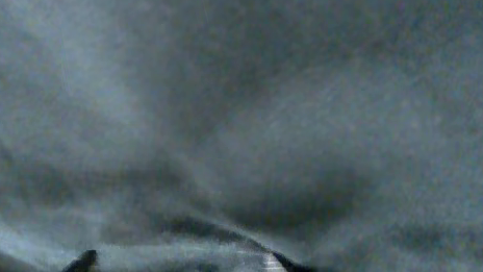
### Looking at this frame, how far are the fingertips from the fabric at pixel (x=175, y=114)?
44 millimeters in a straight line.

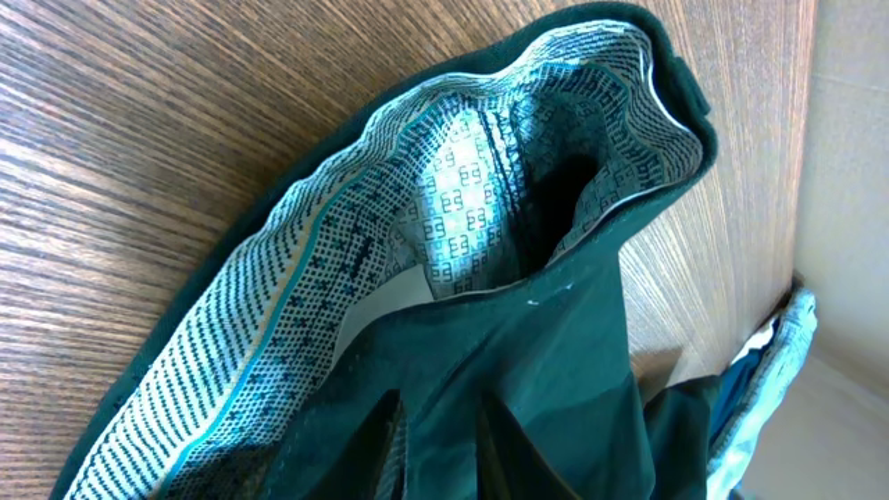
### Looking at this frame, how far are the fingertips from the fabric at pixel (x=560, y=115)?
77 millimeters in a straight line.

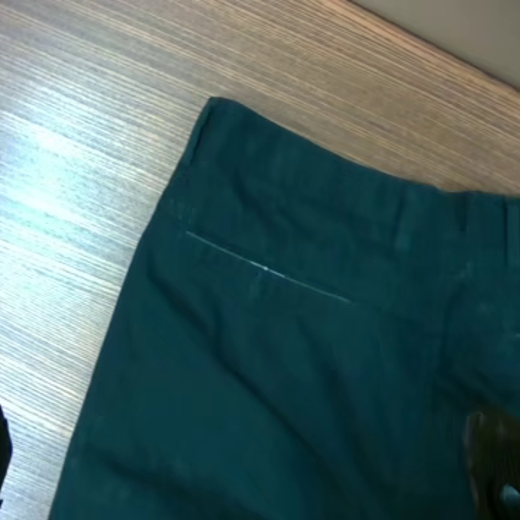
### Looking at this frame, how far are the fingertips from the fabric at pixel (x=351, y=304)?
254 millimeters in a straight line.

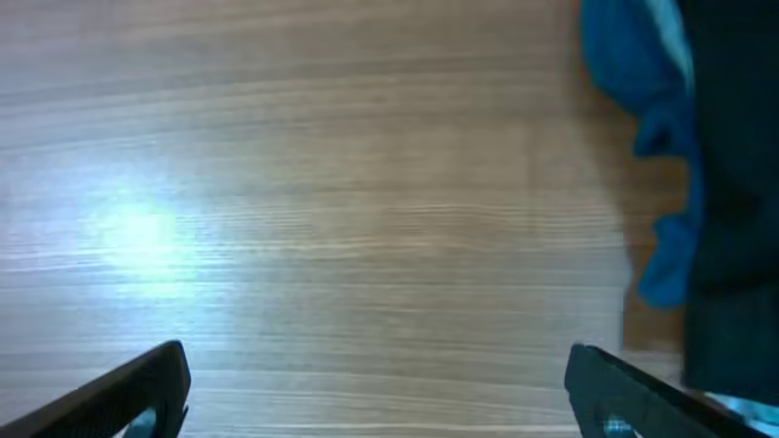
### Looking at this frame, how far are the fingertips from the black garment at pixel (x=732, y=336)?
233 millimeters in a straight line.

